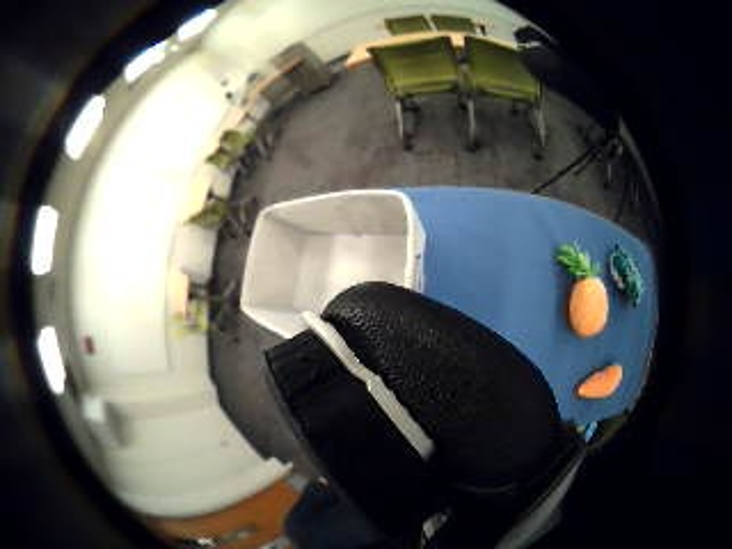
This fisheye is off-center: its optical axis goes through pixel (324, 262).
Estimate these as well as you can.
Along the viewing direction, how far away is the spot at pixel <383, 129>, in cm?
Approx. 119.9 cm

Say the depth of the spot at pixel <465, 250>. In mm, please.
Approx. 283 mm

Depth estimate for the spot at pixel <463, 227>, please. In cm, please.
Approx. 29.1 cm

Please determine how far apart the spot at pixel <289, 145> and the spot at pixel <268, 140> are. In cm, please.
Approx. 53.5 cm

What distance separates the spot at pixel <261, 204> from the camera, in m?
Approx. 1.934 m

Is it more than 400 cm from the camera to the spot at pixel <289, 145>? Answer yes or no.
No

